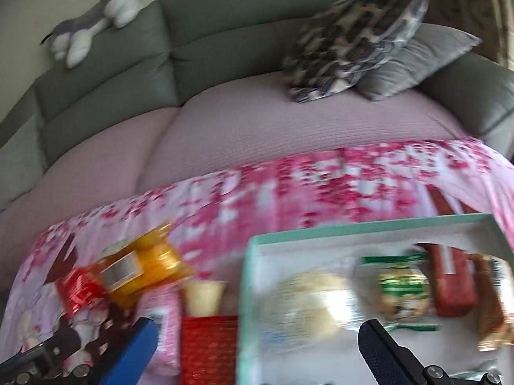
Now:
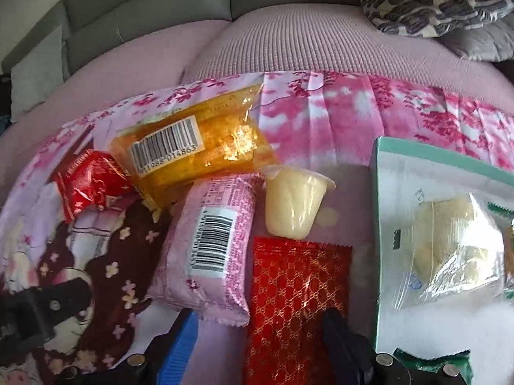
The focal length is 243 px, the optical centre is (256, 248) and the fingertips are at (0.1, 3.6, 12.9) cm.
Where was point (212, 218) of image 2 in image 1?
[153, 315]
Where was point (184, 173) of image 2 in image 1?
[136, 287]
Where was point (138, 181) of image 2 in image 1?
[110, 294]
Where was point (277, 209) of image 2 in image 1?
[191, 304]
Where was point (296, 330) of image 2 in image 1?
[209, 374]
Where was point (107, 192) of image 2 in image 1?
[93, 295]
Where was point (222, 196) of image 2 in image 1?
[158, 300]
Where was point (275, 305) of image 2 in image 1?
[196, 362]
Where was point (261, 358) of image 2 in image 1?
out of view
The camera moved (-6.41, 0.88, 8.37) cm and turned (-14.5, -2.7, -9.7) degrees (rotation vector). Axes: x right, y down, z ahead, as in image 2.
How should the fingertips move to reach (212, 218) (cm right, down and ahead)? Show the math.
Match in image 1: (153, 315)
Lens distortion: too large to triangulate
Estimated depth ≈ 13.0 cm
Right of the camera = (x - centre x) * depth / focal length = (212 - 256) * 13.0 / 243 = -2.4 cm
Down from the camera = (y - centre y) * depth / focal length = (218 - 248) * 13.0 / 243 = -1.6 cm
From the fingertips = (right, down, depth) - fingertips = (-2.4, -1.6, 13.0) - (0.1, 3.6, 12.9) = (-2.5, -5.2, 0.1) cm
Would closing now pinch that exact spot? no
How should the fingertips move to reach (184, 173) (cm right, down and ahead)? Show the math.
Match in image 1: (136, 287)
Lens distortion: too large to triangulate
Estimated depth ≈ 13.7 cm
Right of the camera ≈ -4.3 cm
Down from the camera ≈ -4.5 cm
From the fingertips = (right, down, depth) - fingertips = (-4.3, -4.5, 13.7) - (0.1, 3.6, 12.9) = (-4.4, -8.1, 0.8) cm
Would closing now pinch that exact spot? no
